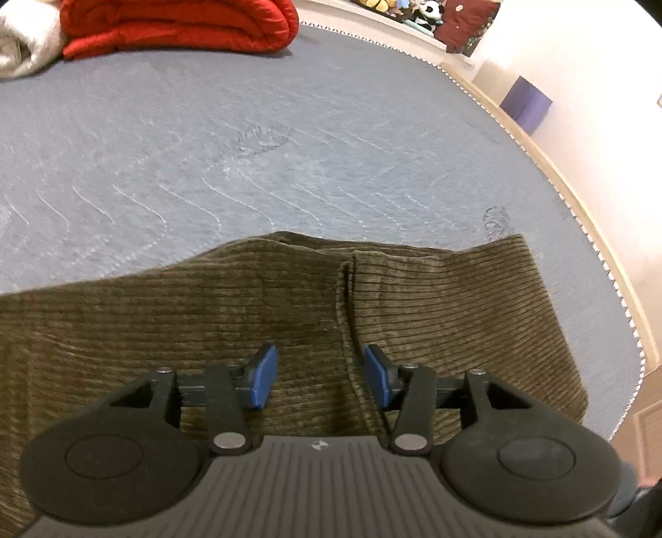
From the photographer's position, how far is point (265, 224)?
0.32 m

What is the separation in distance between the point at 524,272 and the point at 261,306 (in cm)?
29.8

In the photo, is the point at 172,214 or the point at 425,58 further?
the point at 425,58

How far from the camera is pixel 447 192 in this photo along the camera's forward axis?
19.11 inches

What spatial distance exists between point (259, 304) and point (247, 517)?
0.18 metres

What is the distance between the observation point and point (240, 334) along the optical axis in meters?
0.21

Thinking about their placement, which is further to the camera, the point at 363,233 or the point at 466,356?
the point at 363,233

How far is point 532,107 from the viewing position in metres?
1.01

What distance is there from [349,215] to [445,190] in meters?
0.23

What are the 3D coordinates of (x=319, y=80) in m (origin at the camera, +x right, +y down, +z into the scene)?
(-0.010, -0.455, 0.609)

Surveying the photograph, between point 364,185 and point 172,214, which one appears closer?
point 172,214

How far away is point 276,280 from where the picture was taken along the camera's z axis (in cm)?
22.8

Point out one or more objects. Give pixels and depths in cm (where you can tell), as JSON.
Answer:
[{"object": "grey-blue quilted mat", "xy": [248, 145], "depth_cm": 38.7}, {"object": "purple box", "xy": [526, 103], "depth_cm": 101.0}, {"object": "red folded blanket", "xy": [178, 25]}]

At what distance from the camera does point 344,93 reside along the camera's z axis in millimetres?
600

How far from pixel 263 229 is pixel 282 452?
10.59 inches

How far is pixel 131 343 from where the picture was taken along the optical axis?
0.613 ft

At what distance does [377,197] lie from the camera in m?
0.41

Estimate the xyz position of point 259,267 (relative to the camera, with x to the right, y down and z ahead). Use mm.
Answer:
(-48, -8, 226)
